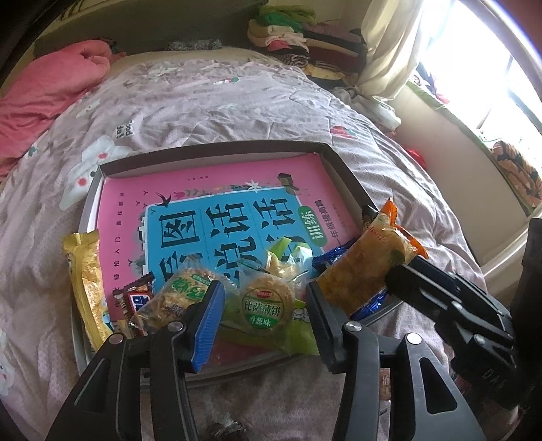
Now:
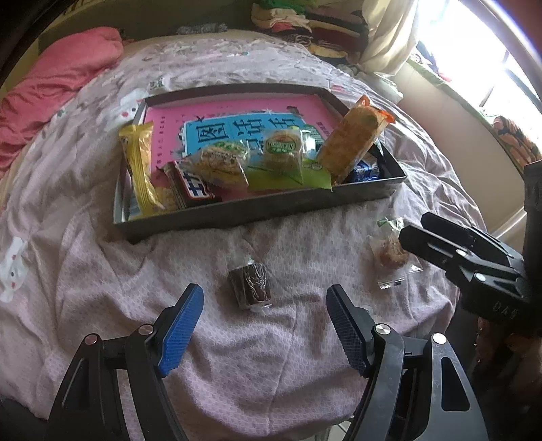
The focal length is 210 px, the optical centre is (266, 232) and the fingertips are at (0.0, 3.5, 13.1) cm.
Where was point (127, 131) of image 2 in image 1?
[71, 244]
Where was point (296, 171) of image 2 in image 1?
[282, 340]
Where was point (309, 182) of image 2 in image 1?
[298, 347]
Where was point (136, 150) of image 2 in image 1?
[81, 287]
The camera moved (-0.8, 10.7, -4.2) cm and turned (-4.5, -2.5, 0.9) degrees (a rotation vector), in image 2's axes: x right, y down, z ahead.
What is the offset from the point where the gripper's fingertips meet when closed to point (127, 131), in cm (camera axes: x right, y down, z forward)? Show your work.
In image 1: (71, 244)
Lens distortion: too large to triangulate
Depth by eye: about 16.1 cm
Right of the camera: about -14.3 cm
Down from the camera: about -10.4 cm
From the fingertips = (right, down, depth) - fingertips = (-14.3, -10.4, 16.1) - (0.0, 3.5, 13.1) = (-14.3, -13.9, 3.0) cm
Between the fingers? no
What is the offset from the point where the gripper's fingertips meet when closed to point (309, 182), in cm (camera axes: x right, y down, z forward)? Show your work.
In image 1: (298, 347)
Lens distortion: too large to triangulate
Depth by eye: about 16.8 cm
Right of the camera: about 3.6 cm
Down from the camera: about -4.2 cm
From the fingertips = (right, down, depth) - fingertips = (3.6, -4.2, 16.8) - (0.0, 3.5, 13.1) = (3.6, -7.7, 3.7) cm
Between the fingers? no
